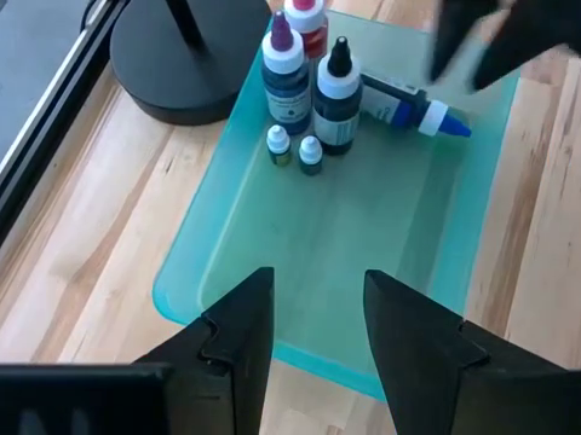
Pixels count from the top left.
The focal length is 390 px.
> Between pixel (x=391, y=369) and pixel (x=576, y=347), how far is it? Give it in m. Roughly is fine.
0.27 m.
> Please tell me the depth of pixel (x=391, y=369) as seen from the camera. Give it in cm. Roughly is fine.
9 cm.
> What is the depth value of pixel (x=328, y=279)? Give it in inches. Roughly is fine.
12 in.
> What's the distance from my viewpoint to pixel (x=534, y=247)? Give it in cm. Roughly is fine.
30 cm.
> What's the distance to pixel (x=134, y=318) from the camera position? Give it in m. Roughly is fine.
0.31 m.
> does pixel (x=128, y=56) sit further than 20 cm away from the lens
Yes.
